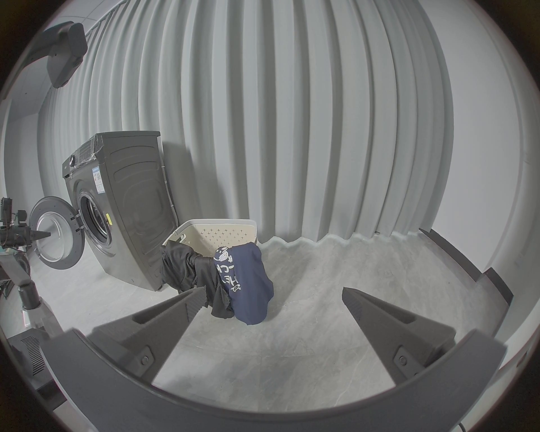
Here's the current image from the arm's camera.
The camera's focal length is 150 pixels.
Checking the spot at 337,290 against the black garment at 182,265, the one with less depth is the black garment at 182,265.
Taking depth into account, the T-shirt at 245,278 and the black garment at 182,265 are 23.6 cm apart.
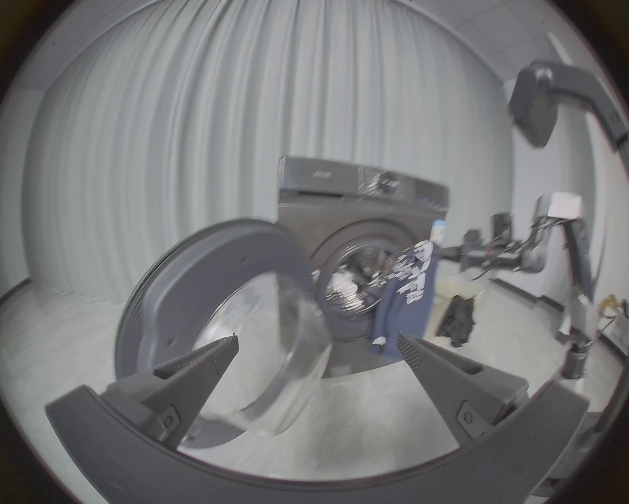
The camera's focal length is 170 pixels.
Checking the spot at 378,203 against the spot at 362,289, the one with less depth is the spot at 378,203.
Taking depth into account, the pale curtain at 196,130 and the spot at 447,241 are 191.9 cm apart.
